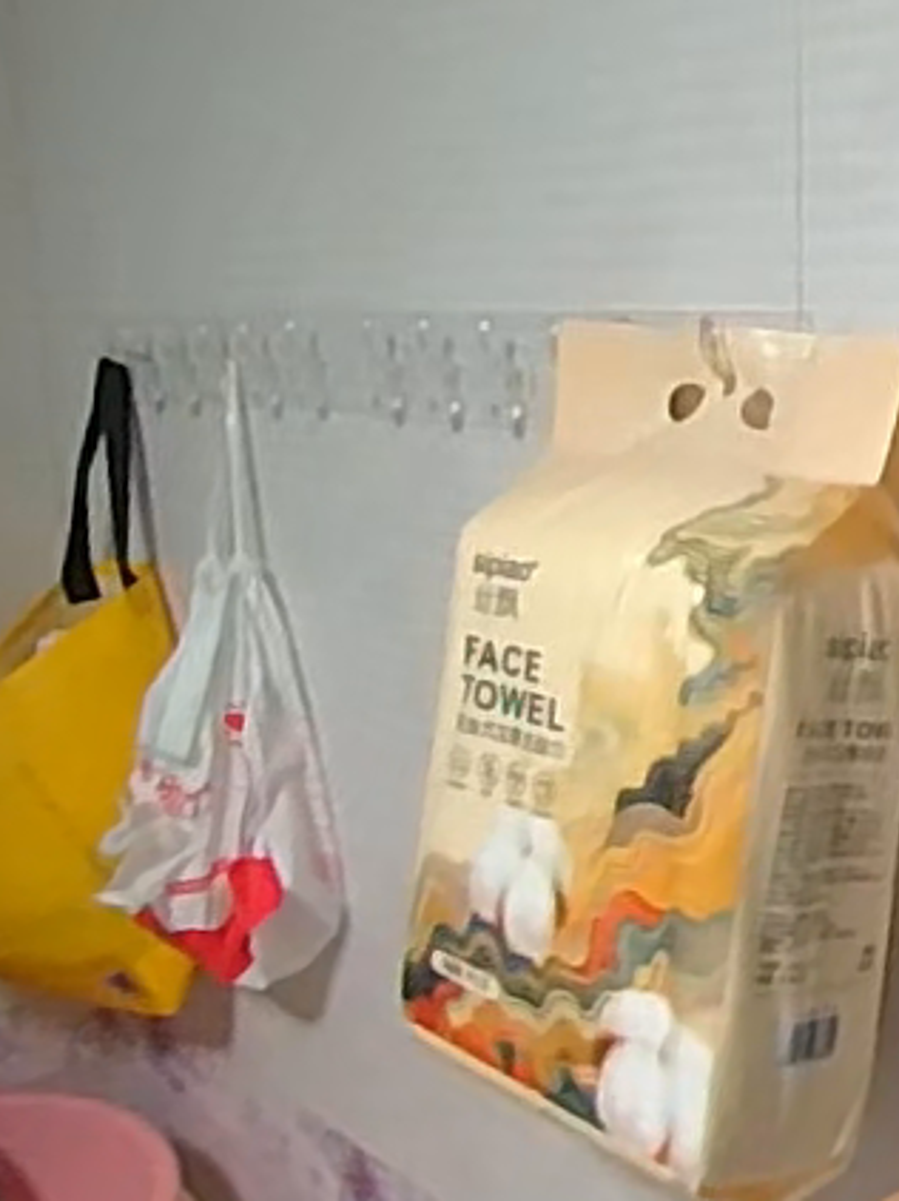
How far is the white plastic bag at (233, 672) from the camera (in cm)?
103.6
